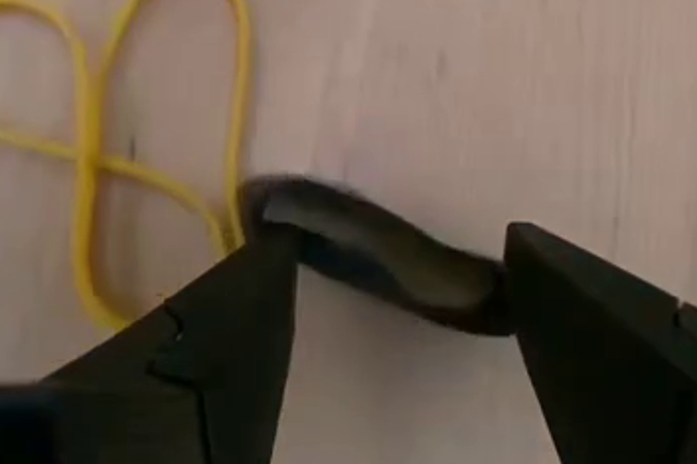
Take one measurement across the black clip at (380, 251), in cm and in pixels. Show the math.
Physical span: about 1.5 cm
Endpoints: (363, 290), (397, 216)
Apparent span = sqrt((397 - 363)^2 + (290 - 216)^2) = 81 px
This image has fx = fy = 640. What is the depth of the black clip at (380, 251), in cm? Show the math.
Depth = focal length * physical span / apparent span = 640 * 1.5 / 81 = 11.9 cm
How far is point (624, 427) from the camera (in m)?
0.071
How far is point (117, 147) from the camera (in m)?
0.121
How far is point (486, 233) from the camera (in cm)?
13.9
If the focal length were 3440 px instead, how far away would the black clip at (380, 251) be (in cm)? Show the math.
Depth = focal length * physical span / apparent span = 3440 * 1.5 / 81 = 63.7 cm
